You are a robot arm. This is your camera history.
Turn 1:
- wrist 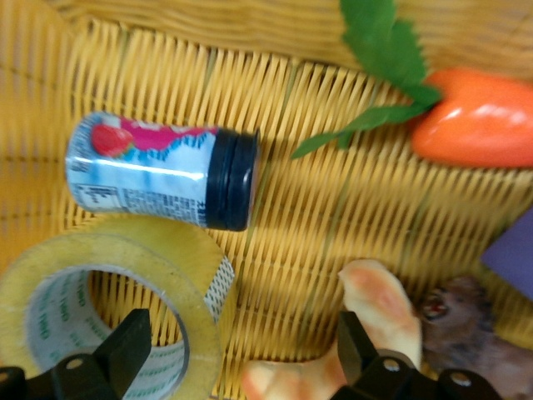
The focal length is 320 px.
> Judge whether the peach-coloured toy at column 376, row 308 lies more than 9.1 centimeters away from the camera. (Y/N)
Y
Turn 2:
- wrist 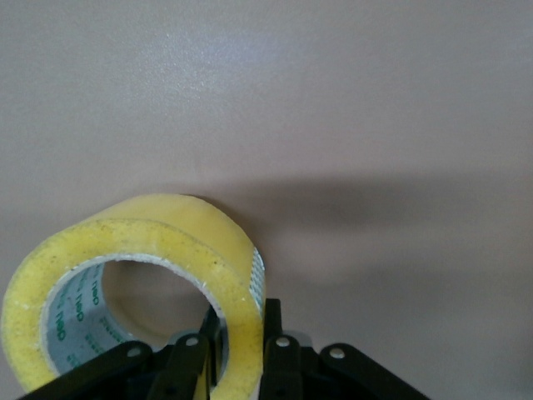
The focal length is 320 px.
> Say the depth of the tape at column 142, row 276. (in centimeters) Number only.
18.8
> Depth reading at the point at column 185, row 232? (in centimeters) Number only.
11.9
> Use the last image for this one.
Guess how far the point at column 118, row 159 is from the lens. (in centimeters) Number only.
18.5
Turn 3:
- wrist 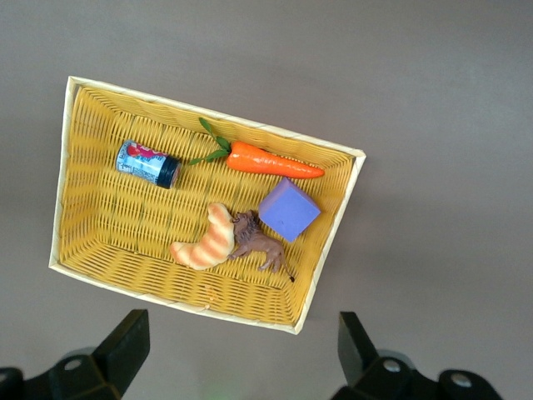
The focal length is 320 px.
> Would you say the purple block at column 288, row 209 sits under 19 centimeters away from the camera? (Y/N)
N
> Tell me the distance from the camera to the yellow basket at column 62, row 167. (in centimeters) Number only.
42.6
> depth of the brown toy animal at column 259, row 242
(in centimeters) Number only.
49.2
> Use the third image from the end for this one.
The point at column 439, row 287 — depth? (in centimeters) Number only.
16.9
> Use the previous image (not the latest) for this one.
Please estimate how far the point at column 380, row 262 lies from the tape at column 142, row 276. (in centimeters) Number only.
14.1
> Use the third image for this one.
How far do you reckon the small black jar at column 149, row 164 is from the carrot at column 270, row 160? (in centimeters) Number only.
16.8
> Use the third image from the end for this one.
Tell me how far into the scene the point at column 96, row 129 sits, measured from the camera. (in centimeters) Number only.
13.5
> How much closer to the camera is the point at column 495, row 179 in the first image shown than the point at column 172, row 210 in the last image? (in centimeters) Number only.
33.7
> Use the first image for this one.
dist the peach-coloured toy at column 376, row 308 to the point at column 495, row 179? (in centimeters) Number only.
9.4
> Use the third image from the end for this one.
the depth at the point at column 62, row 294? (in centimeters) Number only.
17.4
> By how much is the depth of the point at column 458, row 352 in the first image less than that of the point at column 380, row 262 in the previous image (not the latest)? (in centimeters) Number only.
2.8
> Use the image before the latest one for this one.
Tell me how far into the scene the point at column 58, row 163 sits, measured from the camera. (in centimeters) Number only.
18.7
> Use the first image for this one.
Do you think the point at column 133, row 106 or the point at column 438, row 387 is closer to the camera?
point at column 438, row 387
